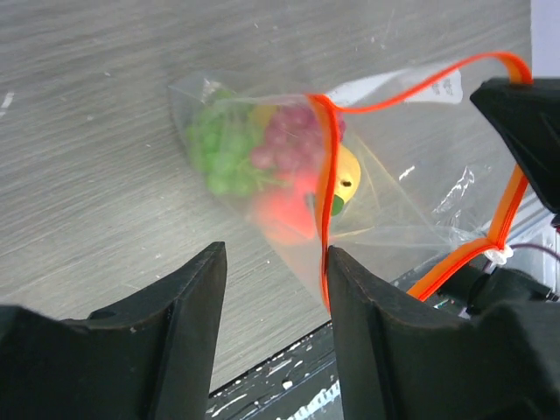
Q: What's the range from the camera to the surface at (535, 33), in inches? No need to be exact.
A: 21 inches
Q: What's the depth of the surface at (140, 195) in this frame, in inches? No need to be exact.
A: 13 inches
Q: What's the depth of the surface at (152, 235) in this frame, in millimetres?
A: 353 millimetres
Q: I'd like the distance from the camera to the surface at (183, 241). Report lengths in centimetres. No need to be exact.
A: 37 centimetres
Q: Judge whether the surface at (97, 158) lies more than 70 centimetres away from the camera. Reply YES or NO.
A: NO
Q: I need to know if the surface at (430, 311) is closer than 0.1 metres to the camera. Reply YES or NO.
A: YES
